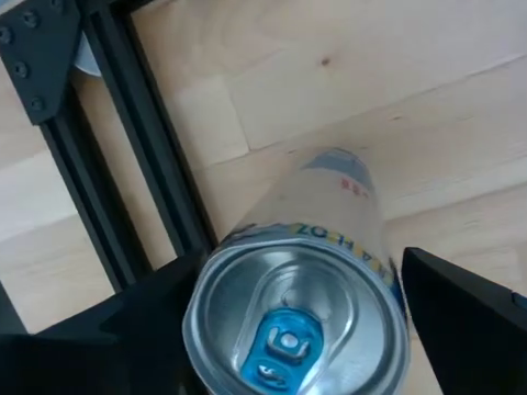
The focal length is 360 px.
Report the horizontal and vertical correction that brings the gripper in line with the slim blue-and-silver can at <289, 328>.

left 0.4 centimeters, down 0.7 centimeters

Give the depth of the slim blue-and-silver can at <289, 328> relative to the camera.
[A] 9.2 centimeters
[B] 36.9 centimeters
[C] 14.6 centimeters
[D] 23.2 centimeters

A

